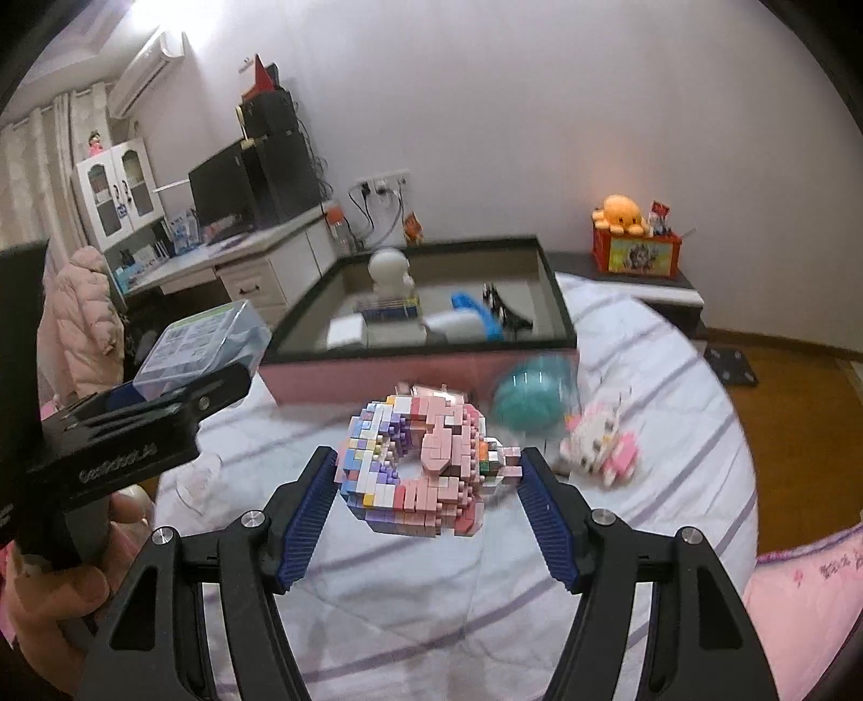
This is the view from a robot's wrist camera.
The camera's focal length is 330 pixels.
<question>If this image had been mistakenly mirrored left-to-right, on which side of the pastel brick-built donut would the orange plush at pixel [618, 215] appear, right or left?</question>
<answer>Left</answer>
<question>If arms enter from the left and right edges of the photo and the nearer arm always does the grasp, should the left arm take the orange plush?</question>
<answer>No</answer>
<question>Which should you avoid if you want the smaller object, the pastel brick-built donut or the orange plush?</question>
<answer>The orange plush</answer>
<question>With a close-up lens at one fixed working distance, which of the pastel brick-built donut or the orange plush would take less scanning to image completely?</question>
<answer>The pastel brick-built donut</answer>
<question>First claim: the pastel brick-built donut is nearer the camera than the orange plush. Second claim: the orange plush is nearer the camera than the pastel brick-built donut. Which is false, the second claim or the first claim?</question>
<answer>The second claim</answer>
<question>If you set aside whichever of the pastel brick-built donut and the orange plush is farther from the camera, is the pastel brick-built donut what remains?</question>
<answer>Yes</answer>
